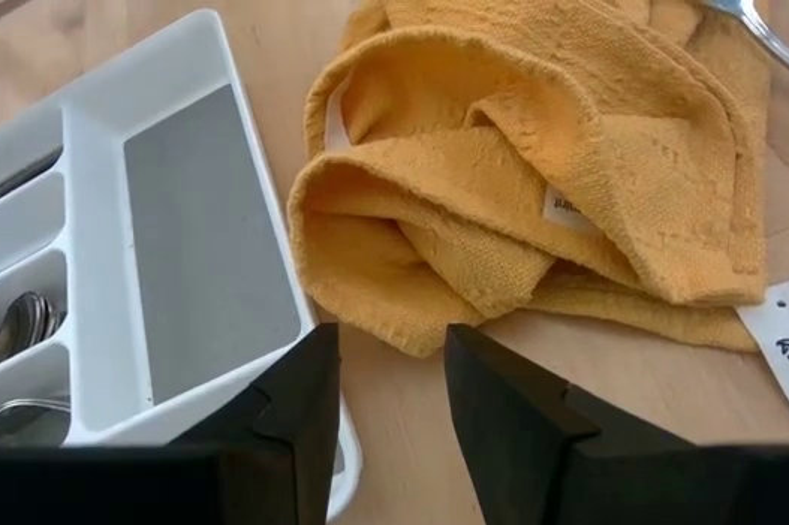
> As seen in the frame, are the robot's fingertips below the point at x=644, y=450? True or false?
false
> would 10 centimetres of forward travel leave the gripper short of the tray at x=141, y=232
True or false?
true
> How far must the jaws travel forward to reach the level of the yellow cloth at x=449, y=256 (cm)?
9.0
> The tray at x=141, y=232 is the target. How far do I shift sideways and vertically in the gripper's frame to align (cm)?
left by 14.4; down by 3.4
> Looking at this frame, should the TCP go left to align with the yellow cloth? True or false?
false
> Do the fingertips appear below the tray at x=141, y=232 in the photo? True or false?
true
